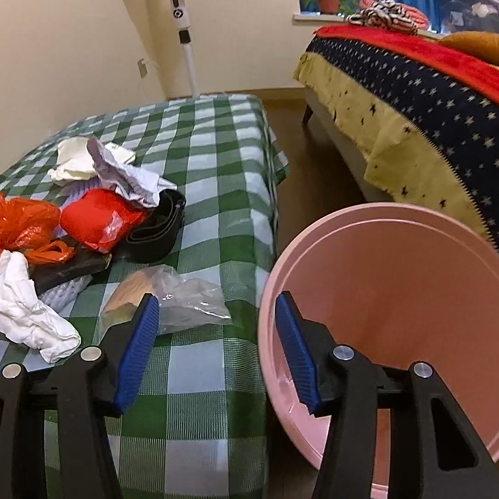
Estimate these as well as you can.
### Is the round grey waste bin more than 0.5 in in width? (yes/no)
not found

### Find the starred blanket and give the pixel.
x=446, y=124

### How far off is the pink bin near x=422, y=306 from whoever took this picture, in inches? Just the number.
9.8

